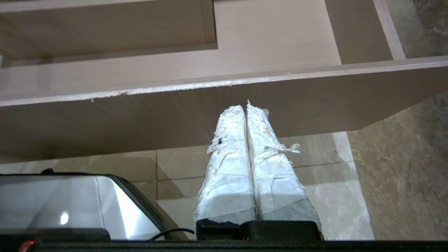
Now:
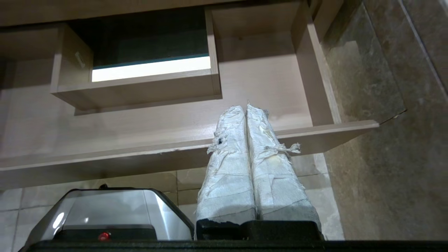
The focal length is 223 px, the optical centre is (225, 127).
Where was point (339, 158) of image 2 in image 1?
[375, 140]
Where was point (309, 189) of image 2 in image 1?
[329, 182]
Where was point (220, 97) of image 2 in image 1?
[215, 47]
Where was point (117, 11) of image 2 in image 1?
out of view
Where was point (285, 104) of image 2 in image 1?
[308, 57]
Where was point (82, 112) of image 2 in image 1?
[16, 63]
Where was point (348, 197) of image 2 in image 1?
[387, 193]
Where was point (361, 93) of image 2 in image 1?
[428, 37]
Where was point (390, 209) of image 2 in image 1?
out of view
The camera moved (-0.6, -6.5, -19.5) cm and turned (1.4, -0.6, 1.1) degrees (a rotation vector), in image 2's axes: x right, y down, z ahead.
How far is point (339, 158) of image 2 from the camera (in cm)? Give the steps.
In image 1: (375, 140)
Lens distortion: small
Corrected for the turn = (375, 140) rotated by (-1.4, 0.6, -1.1) degrees = (379, 143)
Disparity in x = 379 − 339 = 40 px
Pixels from centre = 379 − 225 = 154 px
Depth = (focal length × move right − pixels from centre × move ahead) / disparity = (223 × (-0.6) − 154 × (-19.5)) / 40 = (-133.8 − (-3003)) / 40 = 2869.2 / 40 = 71.7 cm
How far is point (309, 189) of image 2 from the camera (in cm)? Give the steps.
In image 1: (329, 182)
Lens distortion: small
Corrected for the turn = (329, 182) rotated by (-1.4, 0.6, -1.1) degrees = (334, 186)
Disparity in x = 334 − 309 = 25 px
Pixels from centre = 334 − 225 = 109 px
Depth = (focal length × move right − pixels from centre × move ahead) / disparity = (223 × (-0.6) − 109 × (-19.5)) / 25 = (-133.8 − (-2125.5)) / 25 = 1991.7 / 25 = 79.7 cm
